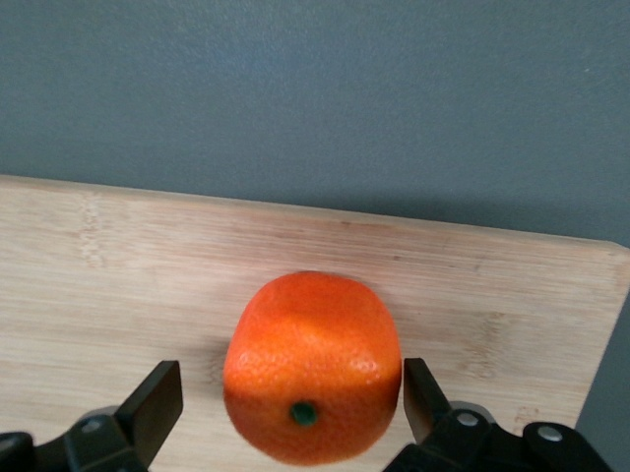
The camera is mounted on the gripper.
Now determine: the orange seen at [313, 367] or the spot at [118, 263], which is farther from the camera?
The spot at [118, 263]
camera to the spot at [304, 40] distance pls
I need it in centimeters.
15.3 centimeters
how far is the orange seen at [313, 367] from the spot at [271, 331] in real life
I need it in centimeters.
1.9 centimeters
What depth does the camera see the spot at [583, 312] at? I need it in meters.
0.171 meters
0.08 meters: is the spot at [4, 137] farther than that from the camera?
Yes
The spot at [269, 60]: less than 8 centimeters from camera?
No
